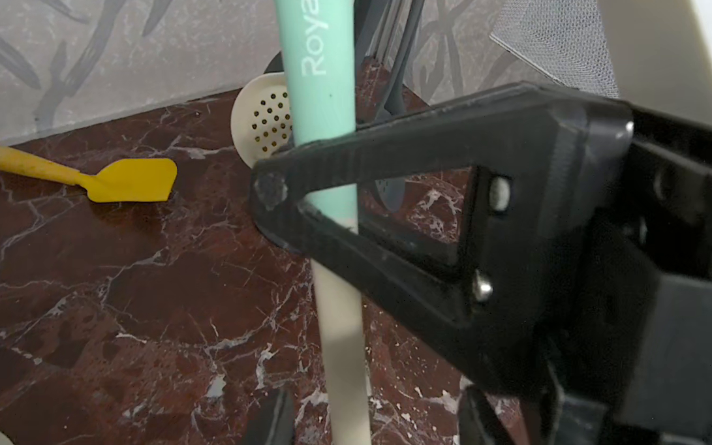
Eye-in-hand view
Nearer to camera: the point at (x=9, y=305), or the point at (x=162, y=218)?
That would be the point at (x=9, y=305).
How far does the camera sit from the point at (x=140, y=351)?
It's about 43.3 cm away.
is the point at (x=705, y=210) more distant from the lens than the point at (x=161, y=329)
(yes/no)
no
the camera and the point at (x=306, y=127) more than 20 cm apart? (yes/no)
no
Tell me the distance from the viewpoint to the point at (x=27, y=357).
It's about 40.8 cm away.
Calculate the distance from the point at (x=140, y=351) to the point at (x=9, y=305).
Somewhere around 12.3 cm.
